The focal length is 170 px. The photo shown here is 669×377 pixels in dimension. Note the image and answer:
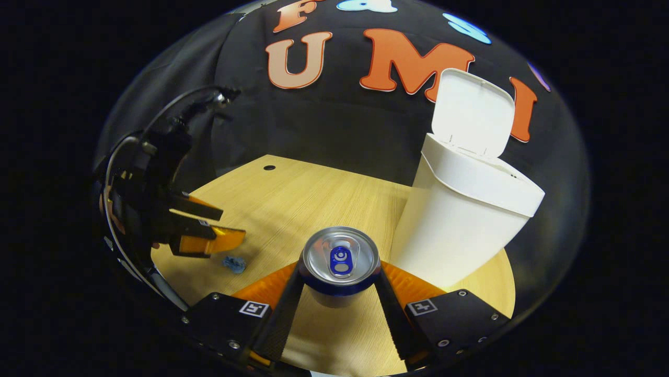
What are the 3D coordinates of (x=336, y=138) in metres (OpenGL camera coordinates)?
(0.001, 0.231, -0.591)

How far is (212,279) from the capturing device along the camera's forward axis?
0.21 m

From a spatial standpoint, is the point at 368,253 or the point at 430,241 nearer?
the point at 368,253

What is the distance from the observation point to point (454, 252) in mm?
173

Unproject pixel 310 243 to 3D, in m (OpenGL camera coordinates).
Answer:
(-0.019, -0.042, -0.117)

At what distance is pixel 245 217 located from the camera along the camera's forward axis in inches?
14.96

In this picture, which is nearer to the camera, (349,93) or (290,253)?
(290,253)

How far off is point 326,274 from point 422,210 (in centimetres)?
15.6

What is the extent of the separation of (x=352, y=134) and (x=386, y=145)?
0.13 m

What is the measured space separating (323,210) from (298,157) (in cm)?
39.0

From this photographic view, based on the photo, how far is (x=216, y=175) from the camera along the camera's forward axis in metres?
0.76

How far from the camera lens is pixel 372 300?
224mm

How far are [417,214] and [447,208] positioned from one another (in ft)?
0.21

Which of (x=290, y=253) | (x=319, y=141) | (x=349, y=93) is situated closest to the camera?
(x=290, y=253)

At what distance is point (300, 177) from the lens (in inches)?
23.01

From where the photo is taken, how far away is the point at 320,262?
0.356 feet

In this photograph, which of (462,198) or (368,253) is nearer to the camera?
(368,253)

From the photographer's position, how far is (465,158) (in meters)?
0.12

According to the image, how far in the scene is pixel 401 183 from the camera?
609 mm

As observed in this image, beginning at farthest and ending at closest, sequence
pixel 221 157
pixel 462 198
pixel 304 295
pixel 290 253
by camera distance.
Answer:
pixel 221 157
pixel 290 253
pixel 304 295
pixel 462 198

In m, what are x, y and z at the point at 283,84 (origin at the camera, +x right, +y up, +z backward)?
(-0.201, 0.468, -0.485)

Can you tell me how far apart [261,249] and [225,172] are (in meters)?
0.69

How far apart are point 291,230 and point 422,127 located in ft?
1.64
